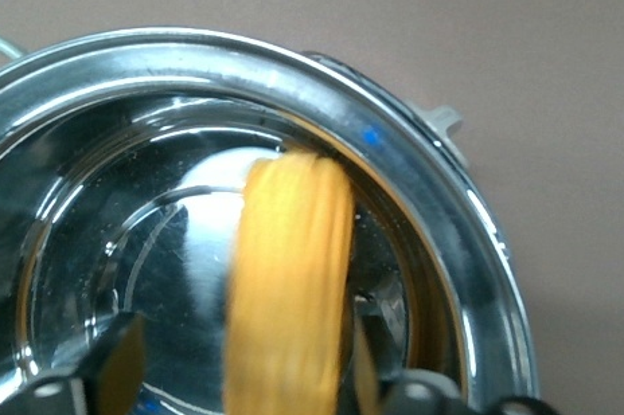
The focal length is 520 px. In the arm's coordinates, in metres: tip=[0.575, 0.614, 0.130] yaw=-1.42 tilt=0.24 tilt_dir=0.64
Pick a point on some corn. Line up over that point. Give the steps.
Corn: at (287, 296)
Where the gripper would land: (254, 336)
Error right in the picture ≈ 0.011 m
Error up in the picture ≈ 0.013 m
Picture right, in the arm's axes = (cos(yaw), sin(yaw)) = (cos(-1.42), sin(-1.42)) = (0.150, -0.989)
Picture up, in the arm's axes = (-sin(yaw), cos(yaw)) = (0.989, 0.150)
Move = error right × picture right + error up × picture up = 0.011 × (0.150, -0.989) + 0.013 × (0.989, 0.150) = (0.015, -0.009) m
New position = tip + move = (0.575, 0.614) + (0.015, -0.009) = (0.590, 0.605) m
Length of the move = √(0.015² + (-0.009)²) = 0.017 m
Lined up to begin with (within 0.02 m)? 0.017 < 0.02, so yes
